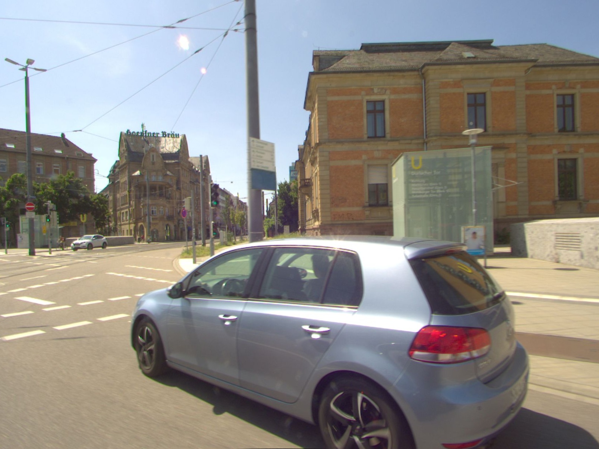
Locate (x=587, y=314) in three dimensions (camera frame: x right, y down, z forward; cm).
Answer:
(461, 140, 610)

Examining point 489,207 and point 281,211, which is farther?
point 281,211

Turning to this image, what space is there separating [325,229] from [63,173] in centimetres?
6202

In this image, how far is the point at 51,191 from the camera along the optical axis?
180 feet

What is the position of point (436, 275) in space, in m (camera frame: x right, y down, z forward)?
(0.81, 0.29, 2.21)

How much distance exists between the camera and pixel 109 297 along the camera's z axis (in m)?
8.59

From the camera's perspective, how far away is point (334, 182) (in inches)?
947

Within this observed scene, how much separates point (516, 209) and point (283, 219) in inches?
1999

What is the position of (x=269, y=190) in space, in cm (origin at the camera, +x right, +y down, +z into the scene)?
(-79, -87, 972)

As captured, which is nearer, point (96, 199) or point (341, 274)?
point (341, 274)

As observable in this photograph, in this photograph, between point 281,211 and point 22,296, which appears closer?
point 22,296

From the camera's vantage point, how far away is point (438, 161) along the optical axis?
15.2 metres

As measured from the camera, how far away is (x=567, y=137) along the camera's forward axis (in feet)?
80.4

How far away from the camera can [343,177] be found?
24.1m

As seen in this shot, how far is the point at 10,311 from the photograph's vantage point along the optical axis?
6.91m

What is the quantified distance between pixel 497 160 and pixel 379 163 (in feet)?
23.5

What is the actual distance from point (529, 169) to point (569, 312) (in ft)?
70.9

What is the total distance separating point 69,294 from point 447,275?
9.60 m

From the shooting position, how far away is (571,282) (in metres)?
8.85

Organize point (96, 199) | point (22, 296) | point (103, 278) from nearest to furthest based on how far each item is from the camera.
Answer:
point (22, 296) → point (103, 278) → point (96, 199)

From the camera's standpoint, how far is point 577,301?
697cm

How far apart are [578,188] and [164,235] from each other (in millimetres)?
71278

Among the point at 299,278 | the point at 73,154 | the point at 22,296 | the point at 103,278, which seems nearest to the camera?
the point at 299,278
